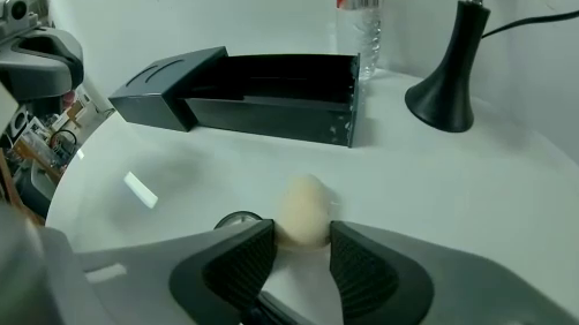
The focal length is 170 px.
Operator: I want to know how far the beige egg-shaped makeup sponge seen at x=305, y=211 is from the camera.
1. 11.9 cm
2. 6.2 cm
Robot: 1
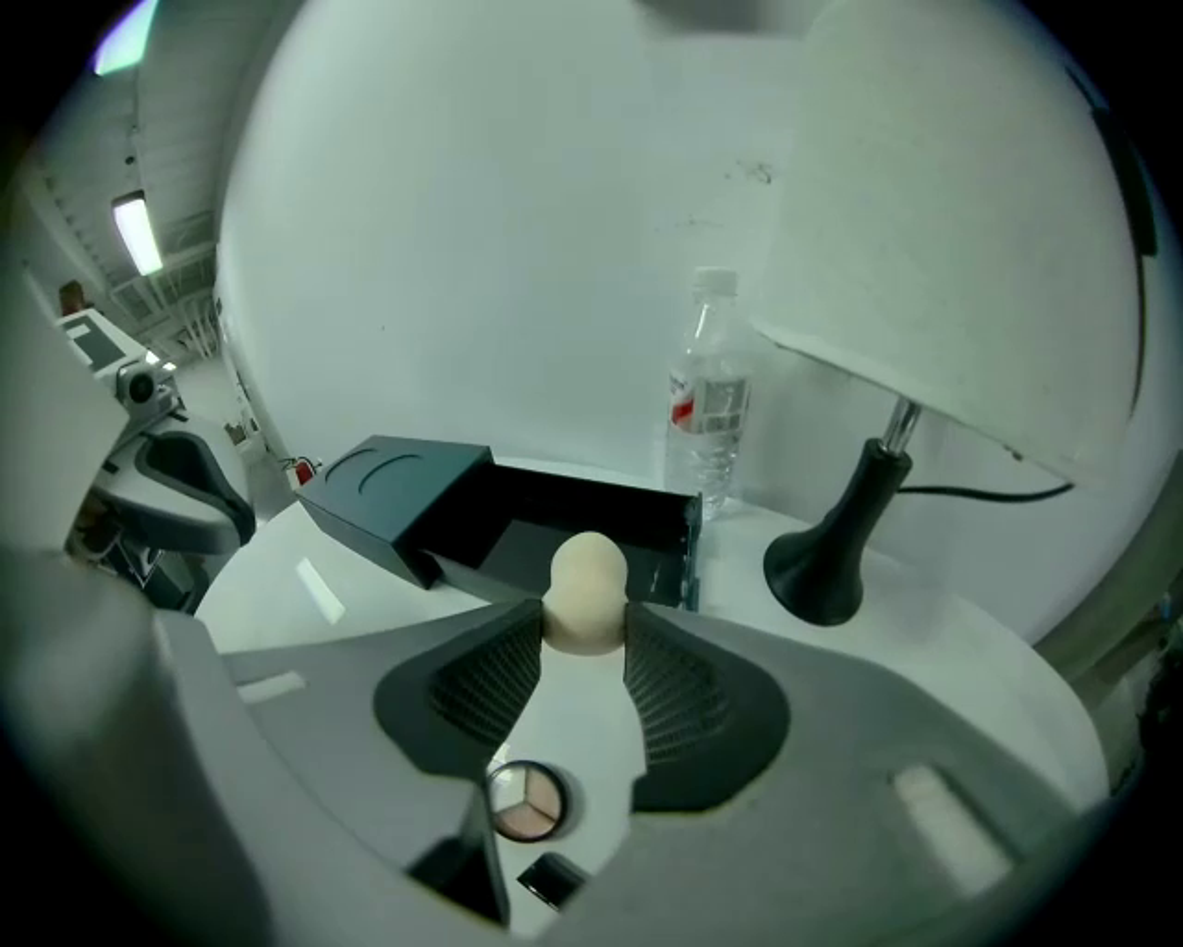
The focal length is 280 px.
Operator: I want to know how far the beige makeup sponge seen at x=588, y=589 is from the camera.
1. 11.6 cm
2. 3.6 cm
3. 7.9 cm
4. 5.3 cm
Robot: 1
